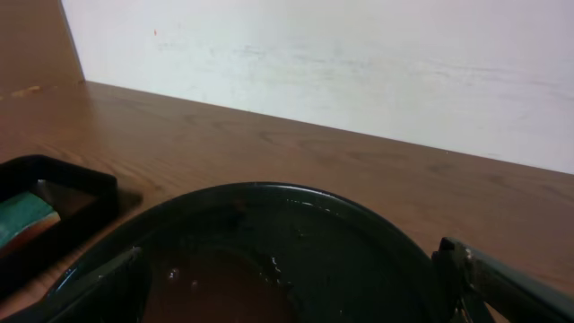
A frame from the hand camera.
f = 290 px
whats closer to the camera the point at (102, 41) or the point at (33, 199)

I'd say the point at (33, 199).

Which is farther out, the point at (492, 25) or the point at (25, 46)?

It would be the point at (25, 46).

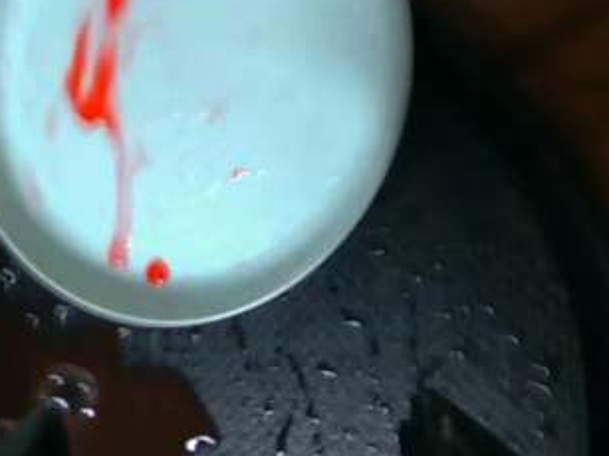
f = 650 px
whats closer to the camera the point at (397, 353) or the point at (2, 415)

I'd say the point at (397, 353).

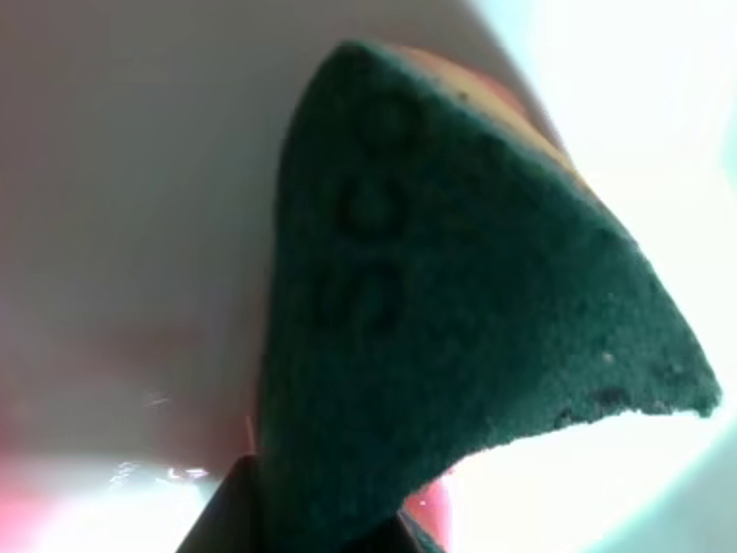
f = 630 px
whats closer to the camera the point at (562, 62) or the point at (37, 162)

I'd say the point at (37, 162).

